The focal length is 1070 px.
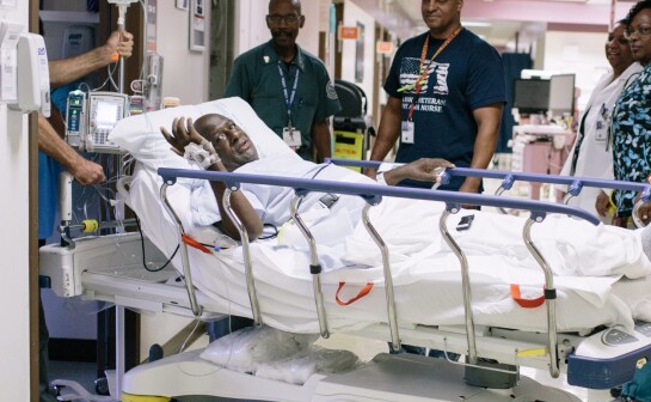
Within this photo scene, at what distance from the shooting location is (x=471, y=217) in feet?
10.3

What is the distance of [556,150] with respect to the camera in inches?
405

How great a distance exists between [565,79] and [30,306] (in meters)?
8.60

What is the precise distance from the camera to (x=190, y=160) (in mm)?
3208

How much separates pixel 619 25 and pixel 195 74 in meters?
2.10

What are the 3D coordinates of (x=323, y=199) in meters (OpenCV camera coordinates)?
(-0.01, -0.01, 3.53)

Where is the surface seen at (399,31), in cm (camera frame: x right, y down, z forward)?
(156, -355, 2255)

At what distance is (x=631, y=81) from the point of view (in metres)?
4.25

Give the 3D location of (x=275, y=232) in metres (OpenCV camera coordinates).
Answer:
(-0.16, 0.10, 3.43)

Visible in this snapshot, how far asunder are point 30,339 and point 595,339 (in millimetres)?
1634

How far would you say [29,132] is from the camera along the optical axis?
3.12 metres

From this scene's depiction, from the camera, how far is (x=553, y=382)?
170 inches

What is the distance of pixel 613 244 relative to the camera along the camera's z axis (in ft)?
9.20

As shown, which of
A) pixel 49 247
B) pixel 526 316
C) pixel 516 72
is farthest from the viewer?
pixel 516 72

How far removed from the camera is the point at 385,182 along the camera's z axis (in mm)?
3485

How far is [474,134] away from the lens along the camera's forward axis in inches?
164

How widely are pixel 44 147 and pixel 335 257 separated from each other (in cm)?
105

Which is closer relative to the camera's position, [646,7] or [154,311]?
[154,311]

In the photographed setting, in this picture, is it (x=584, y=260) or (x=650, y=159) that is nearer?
(x=584, y=260)

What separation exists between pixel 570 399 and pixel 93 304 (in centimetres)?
206

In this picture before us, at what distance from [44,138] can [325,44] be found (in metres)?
6.51

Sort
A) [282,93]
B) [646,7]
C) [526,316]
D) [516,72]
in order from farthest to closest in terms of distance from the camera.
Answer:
[516,72]
[282,93]
[646,7]
[526,316]

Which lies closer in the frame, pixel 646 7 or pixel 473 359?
pixel 473 359
